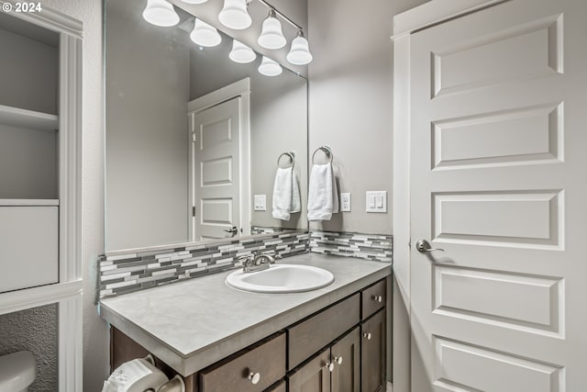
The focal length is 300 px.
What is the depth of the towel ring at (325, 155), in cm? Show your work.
Edge pixels: (311, 156), (333, 156)
Real span ≈ 14.1 cm
Span in pixels = 333 - 311 = 22 px
Depth = focal length · real span / span in pixels = 300 · 14.1 / 22 = 192.3 cm
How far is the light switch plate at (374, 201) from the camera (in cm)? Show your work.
Edge pixels: (376, 190), (376, 212)
Real span ≈ 12.6 cm
Span in pixels = 212 - 190 = 22 px
Depth = focal length · real span / span in pixels = 300 · 12.6 / 22 = 171.8 cm
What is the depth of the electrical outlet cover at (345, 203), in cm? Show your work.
Edge pixels: (345, 192), (345, 212)
Real span ≈ 12.1 cm
Span in pixels = 212 - 192 = 20 px
Depth = focal length · real span / span in pixels = 300 · 12.1 / 20 = 181.5 cm
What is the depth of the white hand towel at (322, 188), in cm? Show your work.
Edge pixels: (322, 164), (322, 221)
Real span ≈ 34.5 cm
Span in pixels = 221 - 164 = 57 px
Depth = focal length · real span / span in pixels = 300 · 34.5 / 57 = 181.6 cm
